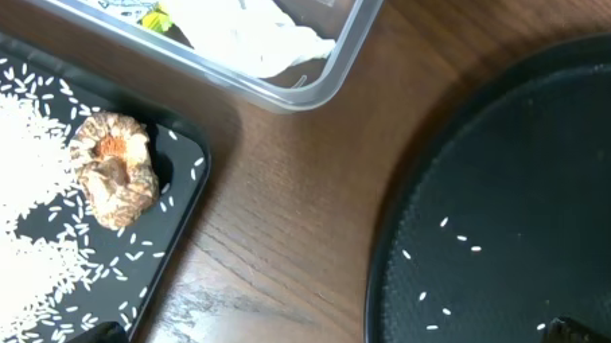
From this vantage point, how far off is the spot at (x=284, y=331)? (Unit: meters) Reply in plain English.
The spot at (x=284, y=331) lies at roughly 0.273m from the camera.
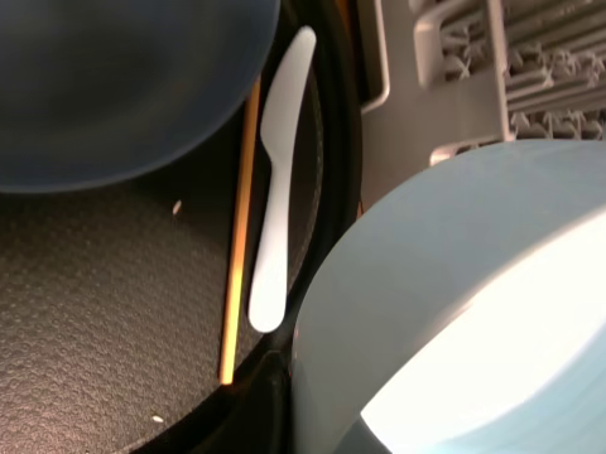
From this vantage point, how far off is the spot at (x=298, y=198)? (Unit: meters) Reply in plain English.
The spot at (x=298, y=198) lies at roughly 0.242m from the camera.
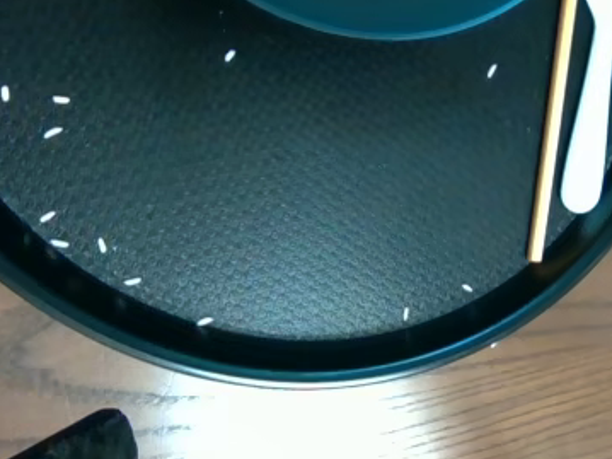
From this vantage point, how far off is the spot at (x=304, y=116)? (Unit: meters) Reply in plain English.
The spot at (x=304, y=116) lies at roughly 0.248m from the camera.
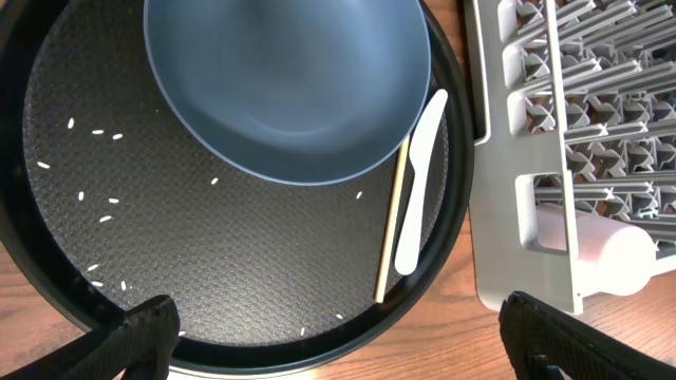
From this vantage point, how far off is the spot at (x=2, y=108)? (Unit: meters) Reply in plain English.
The spot at (x=2, y=108) lies at roughly 0.211m from the camera.
